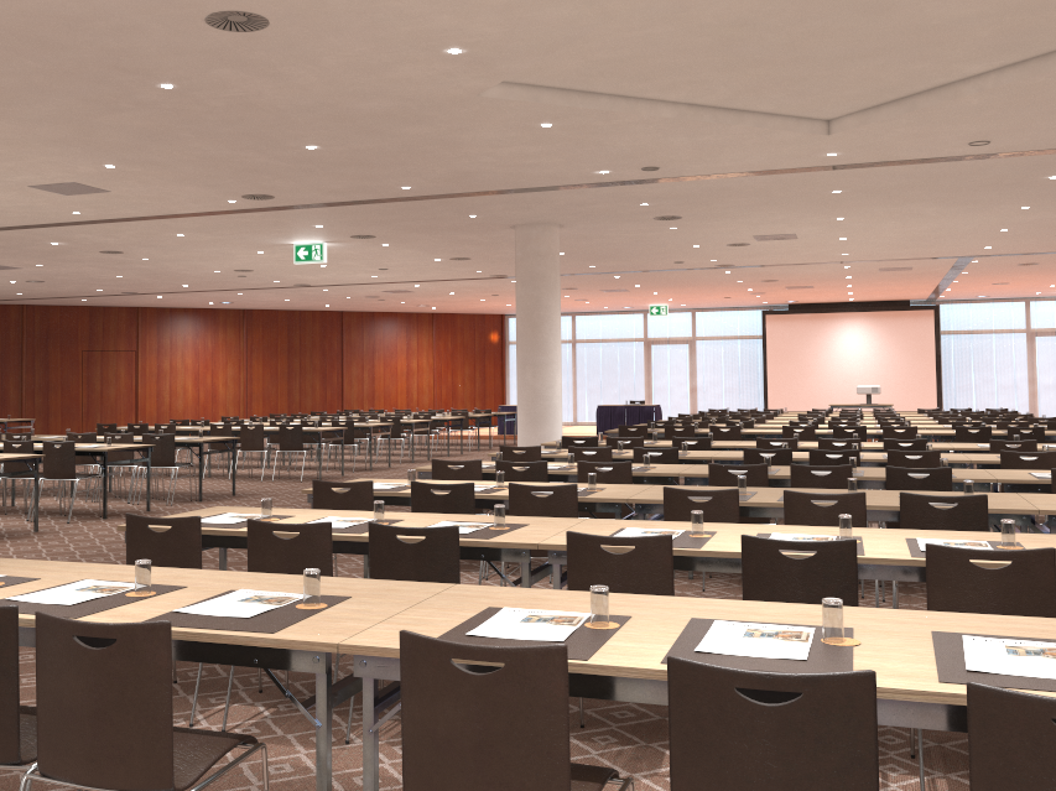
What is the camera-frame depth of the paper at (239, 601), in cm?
360.5
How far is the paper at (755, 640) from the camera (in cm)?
302.7
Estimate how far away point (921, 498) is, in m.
6.541
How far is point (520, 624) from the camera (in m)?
3.247
